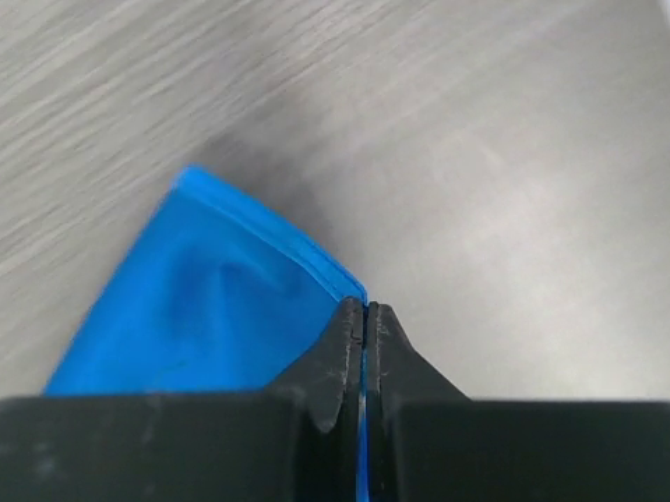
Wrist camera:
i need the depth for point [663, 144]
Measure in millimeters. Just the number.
189

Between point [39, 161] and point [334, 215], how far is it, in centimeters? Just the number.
10.6

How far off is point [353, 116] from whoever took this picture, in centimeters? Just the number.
19.2

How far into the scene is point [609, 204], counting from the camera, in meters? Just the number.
0.195

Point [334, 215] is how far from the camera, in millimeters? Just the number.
201

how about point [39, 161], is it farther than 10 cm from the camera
yes

